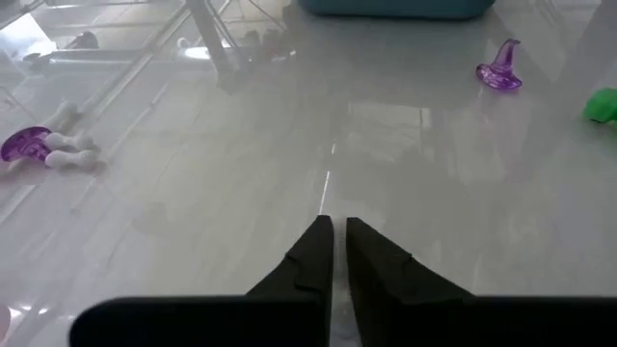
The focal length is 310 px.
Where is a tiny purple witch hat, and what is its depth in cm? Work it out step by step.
Pixel: (24, 145)
Opposite edges: (25, 156), (26, 128)
Size in pixels = √((26 - 25)² + (156 - 128)²) = 28 px
Real size ≈ 1.5 cm
Distance from the camera = focal length · real size / size in pixels = 310 · 1.5 / 28 = 16.6 cm
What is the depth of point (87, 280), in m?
0.116
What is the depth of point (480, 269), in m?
0.101
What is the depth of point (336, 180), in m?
0.132
